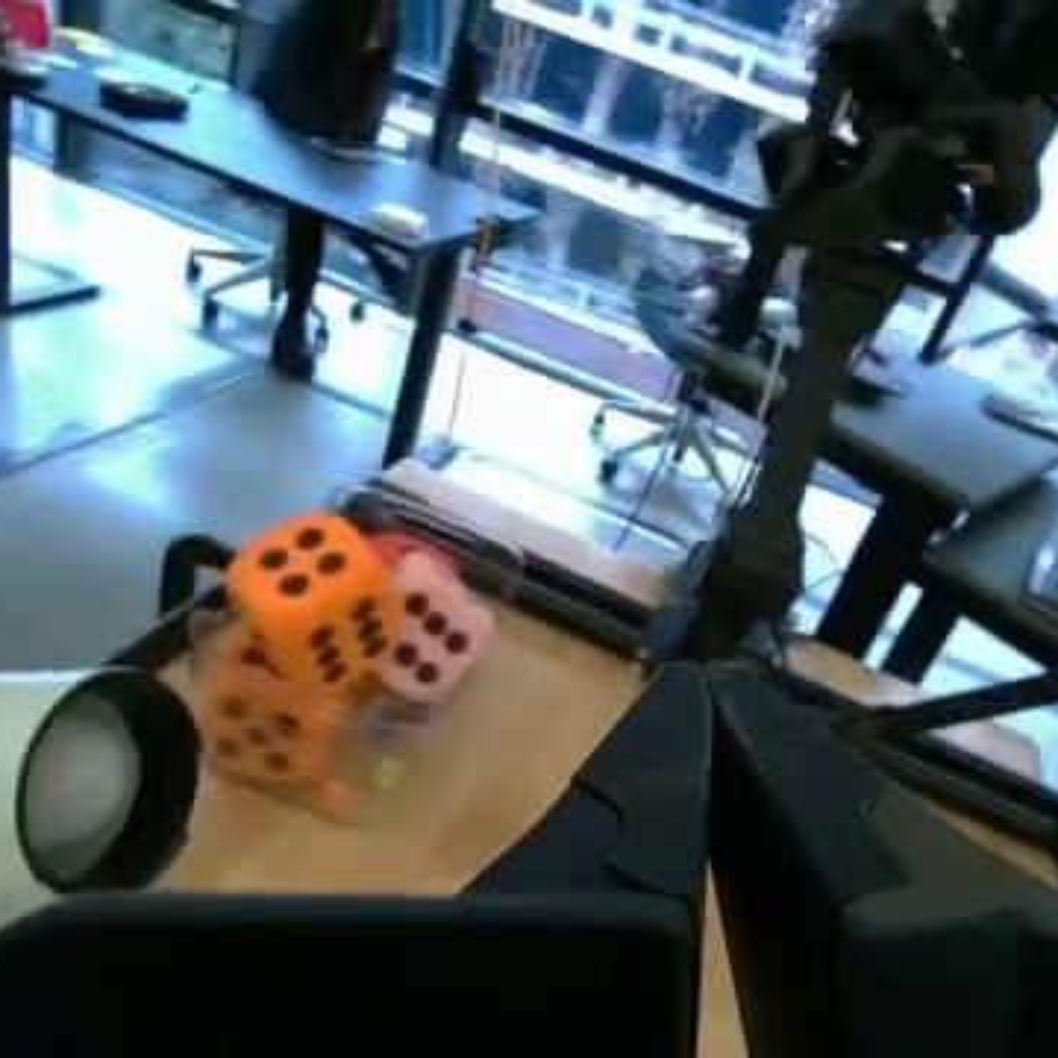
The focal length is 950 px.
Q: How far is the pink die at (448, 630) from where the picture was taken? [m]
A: 0.678 metres.
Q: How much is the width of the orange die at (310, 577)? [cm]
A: 9.2 centimetres.
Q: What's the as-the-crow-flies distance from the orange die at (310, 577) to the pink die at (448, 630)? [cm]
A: 11.1 centimetres.
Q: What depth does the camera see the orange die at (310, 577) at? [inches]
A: 24.0 inches.
